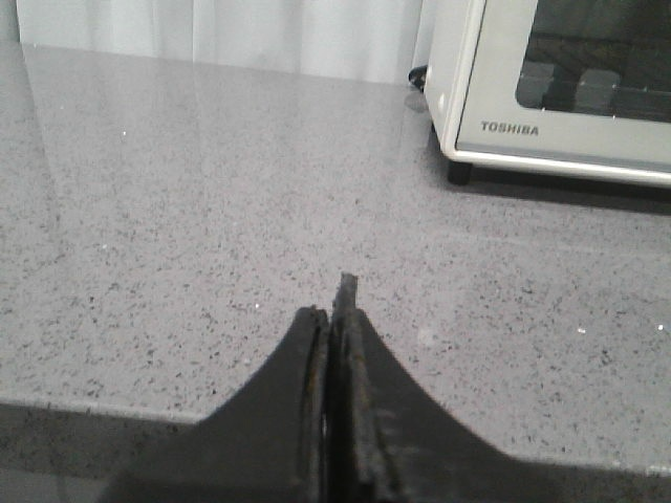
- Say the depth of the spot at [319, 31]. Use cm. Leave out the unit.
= 71.2
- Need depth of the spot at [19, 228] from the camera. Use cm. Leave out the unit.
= 29.1
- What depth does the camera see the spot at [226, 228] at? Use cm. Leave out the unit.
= 31.3
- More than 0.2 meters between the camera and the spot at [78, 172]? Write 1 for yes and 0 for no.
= 1
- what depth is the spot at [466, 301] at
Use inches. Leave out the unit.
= 10.5
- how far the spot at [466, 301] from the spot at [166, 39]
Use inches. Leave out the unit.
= 24.8
